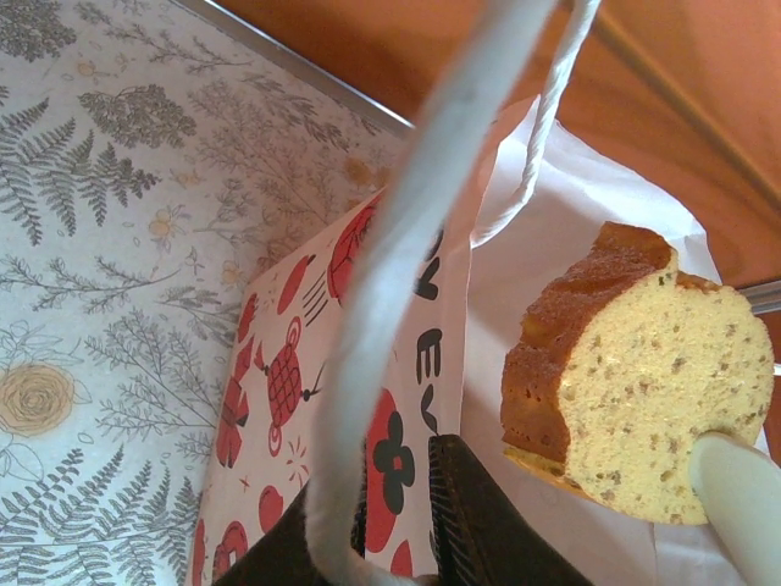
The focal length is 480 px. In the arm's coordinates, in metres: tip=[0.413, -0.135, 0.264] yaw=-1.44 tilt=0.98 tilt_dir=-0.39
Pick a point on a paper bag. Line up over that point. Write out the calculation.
Paper bag: at (259, 464)
Where the gripper would land: (153, 462)
Error right in the picture ≈ 0.032 m
Error up in the picture ≈ -0.001 m
Picture right, in the arm's axes = (cos(yaw), sin(yaw)) = (cos(-1.44), sin(-1.44)) = (0.130, -0.991)
Picture up, in the arm's axes = (-sin(yaw), cos(yaw)) = (0.991, 0.130)
Move = error right × picture right + error up × picture up = 0.032 × (0.130, -0.991) + (-0.001) × (0.991, 0.130) = (0.003, -0.032) m
New position = tip + move = (0.413, -0.135) + (0.003, -0.032) = (0.416, -0.167) m
Length of the move = √(0.003² + (-0.032)²) = 0.032 m
Lined up before moving (within 0.02 m)? 0.032 ≥ 0.02, so no
